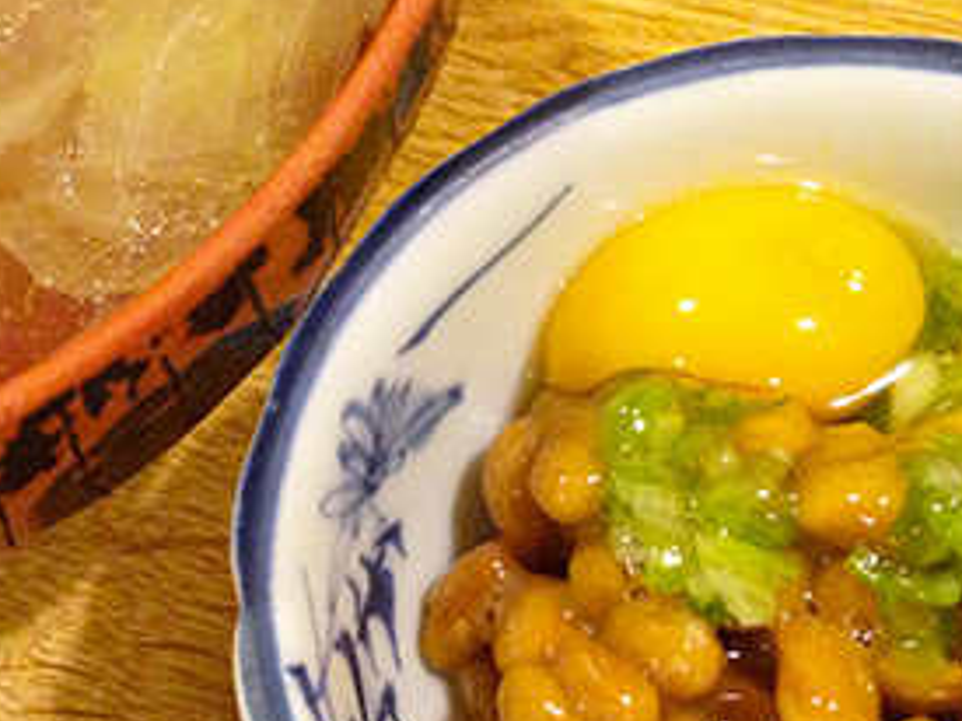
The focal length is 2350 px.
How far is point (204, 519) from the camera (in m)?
0.23
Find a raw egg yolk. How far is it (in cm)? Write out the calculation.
Pixel: (743, 299)
Edges: (554, 309), (921, 288)
Apparent span = √((921 − 554)² + (309 − 288)²) = 368 px
Physical span ≈ 3.2 cm
Distance = focal length × physical span / apparent span = 2350 × 3.2 / 368 = 20.4 cm
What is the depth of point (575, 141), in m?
0.20
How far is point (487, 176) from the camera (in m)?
0.20
